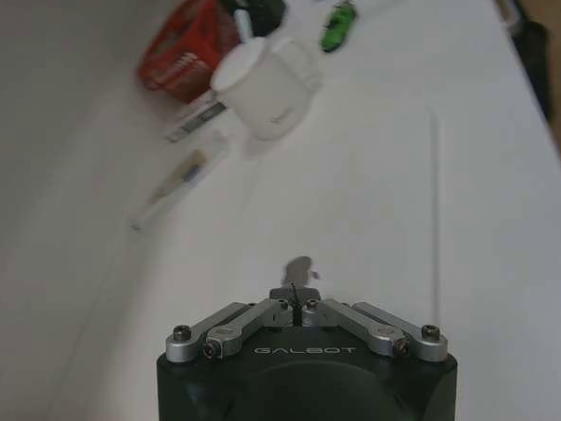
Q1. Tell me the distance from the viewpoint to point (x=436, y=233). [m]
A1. 0.282 metres

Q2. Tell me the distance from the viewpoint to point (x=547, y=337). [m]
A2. 0.207 metres

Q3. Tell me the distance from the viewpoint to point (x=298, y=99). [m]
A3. 0.471 metres

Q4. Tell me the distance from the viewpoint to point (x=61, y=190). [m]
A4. 0.542 metres

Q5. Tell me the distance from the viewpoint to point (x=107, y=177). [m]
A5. 0.612 metres

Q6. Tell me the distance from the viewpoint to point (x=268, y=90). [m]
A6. 0.447 metres

